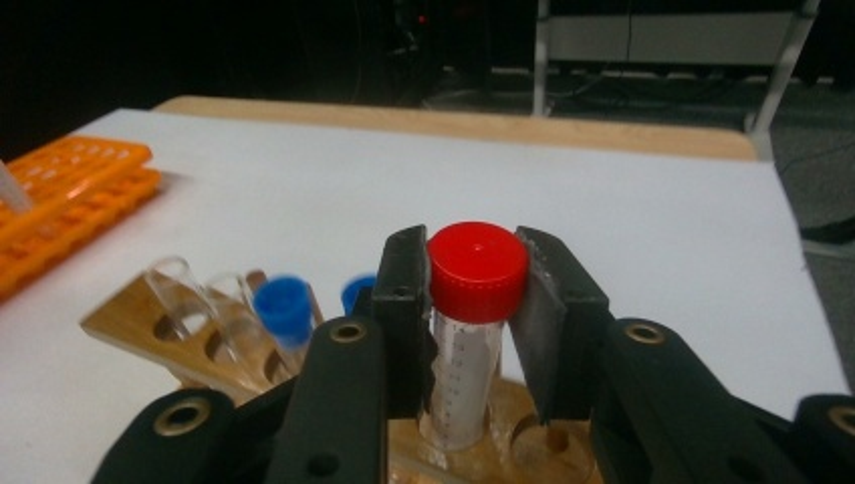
**Which object has the greater depth, the blue cap located at [283, 301] or the orange rack located at [83, 178]?
[A] the orange rack
[B] the blue cap**
[A]

